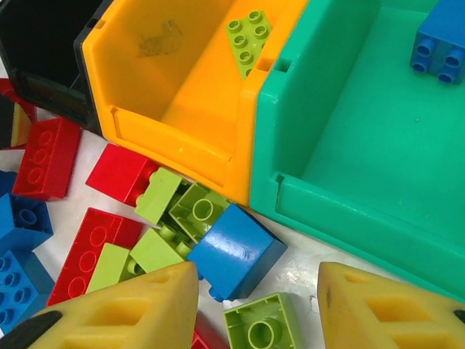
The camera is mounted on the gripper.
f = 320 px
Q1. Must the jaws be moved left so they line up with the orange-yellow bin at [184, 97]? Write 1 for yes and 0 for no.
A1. 1

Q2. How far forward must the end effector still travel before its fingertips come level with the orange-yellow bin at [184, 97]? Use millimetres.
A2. 177

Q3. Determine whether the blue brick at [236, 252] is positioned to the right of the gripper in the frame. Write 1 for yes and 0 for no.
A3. 0

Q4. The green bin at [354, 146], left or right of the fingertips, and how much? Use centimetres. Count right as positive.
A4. 5.9

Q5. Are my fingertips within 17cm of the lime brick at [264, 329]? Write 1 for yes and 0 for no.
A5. 1

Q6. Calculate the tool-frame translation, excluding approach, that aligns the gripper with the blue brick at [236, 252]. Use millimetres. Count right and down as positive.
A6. [-11, 43]

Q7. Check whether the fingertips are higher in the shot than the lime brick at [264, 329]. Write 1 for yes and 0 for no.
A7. 1

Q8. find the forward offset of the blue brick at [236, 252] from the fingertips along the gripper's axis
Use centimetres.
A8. 5.8

